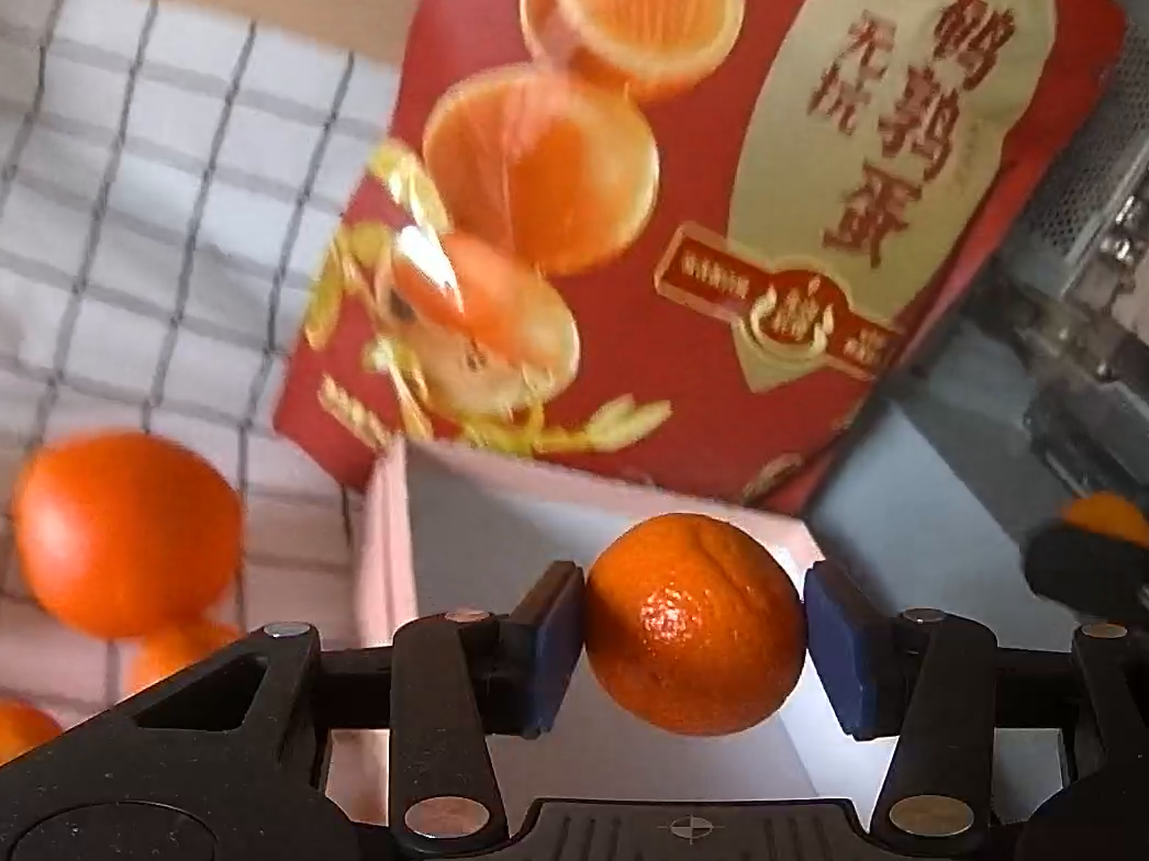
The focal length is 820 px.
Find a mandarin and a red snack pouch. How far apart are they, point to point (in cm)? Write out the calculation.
Mandarin: at (694, 623), depth: about 13.1 cm
Red snack pouch: at (742, 96), depth: about 28.2 cm
Offset across the image: about 14.2 cm
Depth offset = 28.2 - 13.1 = 15.1 cm
Distance = sqrt(offset across the image^2 + depth offset^2) = sqrt(14.2^2 + 15.1^2) = 20.7 cm
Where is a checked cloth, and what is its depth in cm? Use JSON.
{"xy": [28, 151], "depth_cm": 25.6}
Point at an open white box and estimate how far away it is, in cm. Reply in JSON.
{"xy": [577, 524], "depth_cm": 33.1}
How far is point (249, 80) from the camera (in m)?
0.300
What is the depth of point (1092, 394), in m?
0.383
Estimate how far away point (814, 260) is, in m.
0.318
